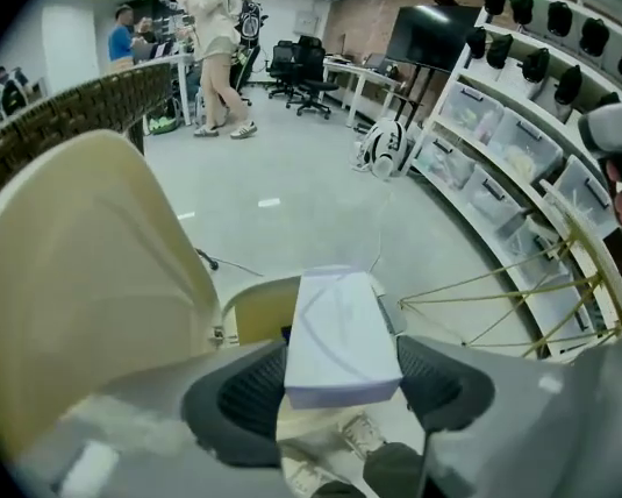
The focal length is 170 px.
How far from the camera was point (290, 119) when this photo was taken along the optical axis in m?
1.837

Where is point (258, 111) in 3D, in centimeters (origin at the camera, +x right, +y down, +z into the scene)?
(-72.9, -177.7, 194.3)

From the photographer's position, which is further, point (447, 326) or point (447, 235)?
point (447, 235)

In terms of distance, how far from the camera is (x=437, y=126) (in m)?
1.012

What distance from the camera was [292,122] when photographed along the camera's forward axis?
177.7cm

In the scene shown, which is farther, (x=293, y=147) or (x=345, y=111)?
(x=345, y=111)

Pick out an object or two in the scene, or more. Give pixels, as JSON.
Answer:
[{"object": "box", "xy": [340, 339]}]

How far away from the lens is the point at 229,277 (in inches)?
26.14

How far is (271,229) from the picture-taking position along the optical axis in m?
0.832

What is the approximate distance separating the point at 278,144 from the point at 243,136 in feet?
1.125

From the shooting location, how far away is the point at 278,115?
1.889m

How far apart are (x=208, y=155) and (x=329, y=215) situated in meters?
1.047

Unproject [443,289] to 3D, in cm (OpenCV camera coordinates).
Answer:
(68.9, 21.3, 75.1)

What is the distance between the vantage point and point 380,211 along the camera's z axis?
1.038 metres

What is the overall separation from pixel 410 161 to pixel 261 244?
4.653ft

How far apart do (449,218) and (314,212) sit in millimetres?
1101

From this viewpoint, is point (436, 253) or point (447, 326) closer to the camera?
point (447, 326)

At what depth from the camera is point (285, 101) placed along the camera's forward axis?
7.907 ft
